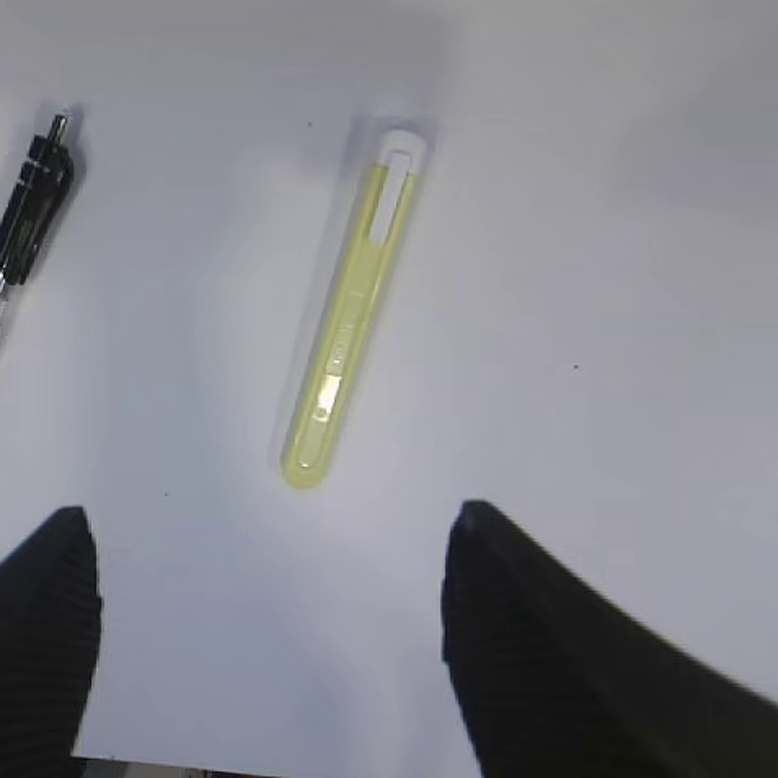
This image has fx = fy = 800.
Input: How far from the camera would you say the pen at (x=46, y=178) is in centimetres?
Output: Somewhere near 26.3 cm.
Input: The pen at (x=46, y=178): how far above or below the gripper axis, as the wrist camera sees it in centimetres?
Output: Around 1.8 cm up, I think.
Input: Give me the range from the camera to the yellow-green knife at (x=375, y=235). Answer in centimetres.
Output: It's roughly 26.1 cm from the lens.
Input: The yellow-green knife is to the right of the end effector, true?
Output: Yes.
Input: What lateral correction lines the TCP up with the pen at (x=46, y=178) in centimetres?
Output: 6.8 cm to the left.
